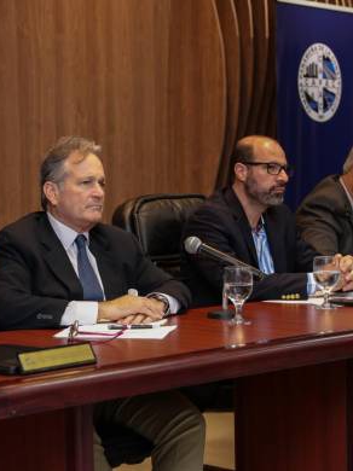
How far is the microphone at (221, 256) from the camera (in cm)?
285.4
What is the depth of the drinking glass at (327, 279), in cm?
286.1
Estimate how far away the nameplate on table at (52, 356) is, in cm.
198.6
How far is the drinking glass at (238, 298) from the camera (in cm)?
262.1
